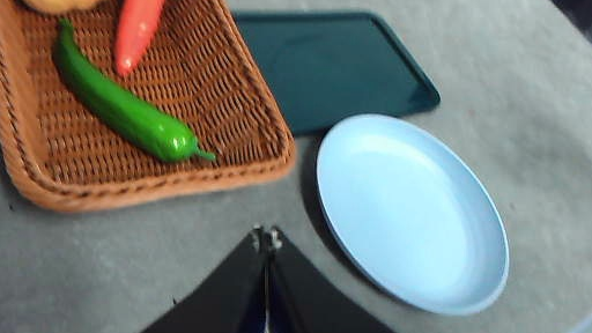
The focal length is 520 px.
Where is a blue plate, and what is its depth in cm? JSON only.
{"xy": [411, 211], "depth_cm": 49.6}
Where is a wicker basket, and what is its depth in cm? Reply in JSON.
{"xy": [28, 163], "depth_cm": 29.9}
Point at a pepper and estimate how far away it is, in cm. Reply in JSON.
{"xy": [121, 105], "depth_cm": 37.9}
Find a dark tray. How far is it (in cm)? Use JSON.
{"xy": [333, 68], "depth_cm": 57.0}
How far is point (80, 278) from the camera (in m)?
0.330
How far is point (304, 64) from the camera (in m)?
0.555
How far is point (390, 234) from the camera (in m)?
0.465
